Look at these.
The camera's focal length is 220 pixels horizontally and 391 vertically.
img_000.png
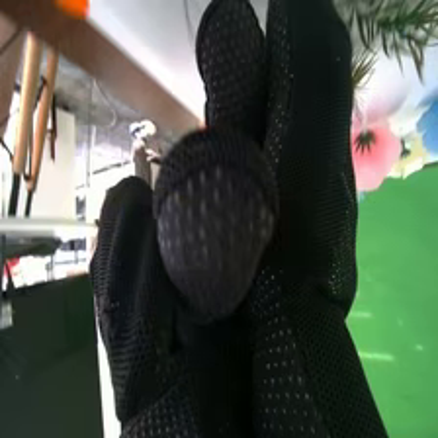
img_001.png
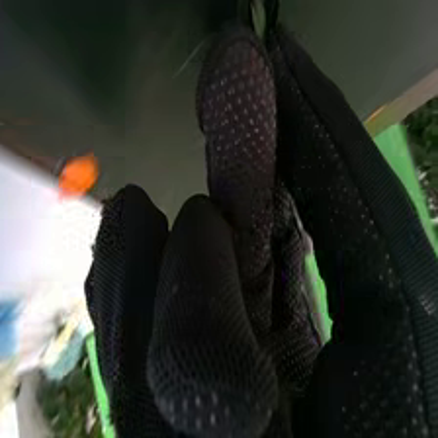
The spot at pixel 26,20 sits 6 centimetres from the camera.
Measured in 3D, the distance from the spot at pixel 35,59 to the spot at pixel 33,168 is 4 centimetres.
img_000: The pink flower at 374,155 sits 18 centimetres from the camera.
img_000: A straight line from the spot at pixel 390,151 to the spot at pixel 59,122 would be 231 centimetres long.
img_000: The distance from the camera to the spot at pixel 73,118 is 198 centimetres.
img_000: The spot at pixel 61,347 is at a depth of 69 centimetres.
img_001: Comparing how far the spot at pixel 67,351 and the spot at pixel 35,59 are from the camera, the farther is the spot at pixel 67,351.
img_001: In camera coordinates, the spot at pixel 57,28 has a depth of 7 centimetres.
